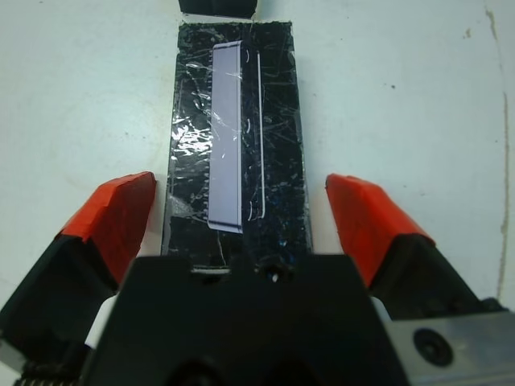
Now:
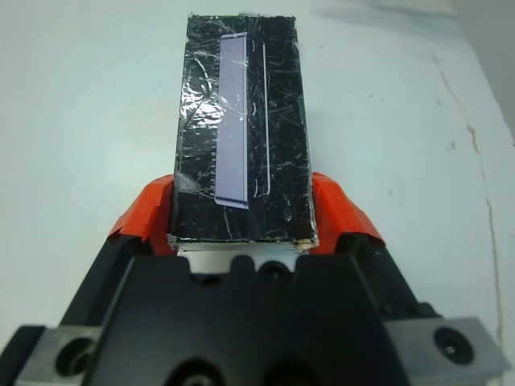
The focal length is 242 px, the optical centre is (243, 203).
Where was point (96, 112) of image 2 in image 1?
[41, 20]
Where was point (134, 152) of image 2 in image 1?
[88, 60]
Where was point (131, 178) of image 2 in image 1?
[88, 91]
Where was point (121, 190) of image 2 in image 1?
[78, 105]
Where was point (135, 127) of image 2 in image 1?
[87, 31]
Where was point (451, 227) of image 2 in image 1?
[461, 125]
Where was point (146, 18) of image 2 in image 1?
out of view
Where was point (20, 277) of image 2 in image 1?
out of view
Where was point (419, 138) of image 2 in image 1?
[430, 24]
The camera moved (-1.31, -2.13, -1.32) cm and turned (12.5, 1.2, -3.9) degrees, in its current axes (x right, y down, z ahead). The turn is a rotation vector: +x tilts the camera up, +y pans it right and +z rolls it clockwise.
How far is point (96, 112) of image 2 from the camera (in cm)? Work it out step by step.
In image 1: (41, 20)
Lens distortion: too large to triangulate
Estimated depth ≈ 17.3 cm
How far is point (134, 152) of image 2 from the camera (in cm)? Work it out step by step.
In image 1: (88, 60)
Lens distortion: small
Without the rotation = (88, 60) rotated by (-12.5, -1.2, 3.9) degrees = (104, 114)
Shift in y = 114 − 152 = -38 px
Pixels from centre = 114 − 203 = -89 px
Depth = (focal length × move down − pixels from centre × move ahead) / shift = (242 × (-2.13) − (-89) × (-1.32)) / (-38) = (-515.46 − 117.48) / (-38) = -632.94 / (-38) = 16.7 cm
